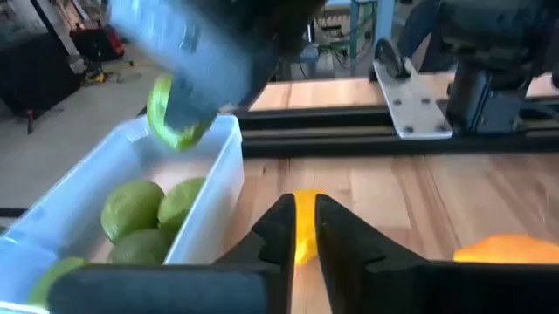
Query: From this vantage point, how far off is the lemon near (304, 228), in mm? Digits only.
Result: 190
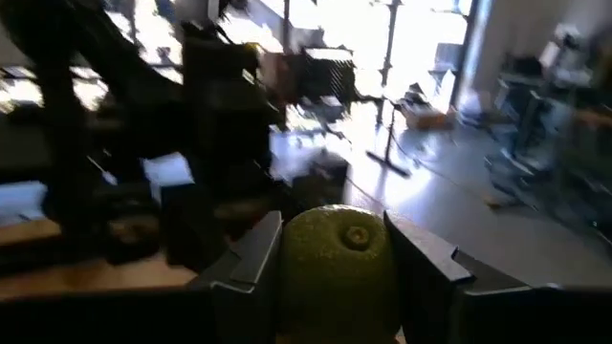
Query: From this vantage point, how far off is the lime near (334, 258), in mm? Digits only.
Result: 83
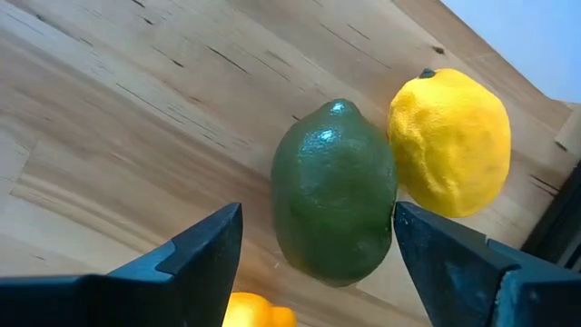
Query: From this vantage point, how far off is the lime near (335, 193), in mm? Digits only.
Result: 105
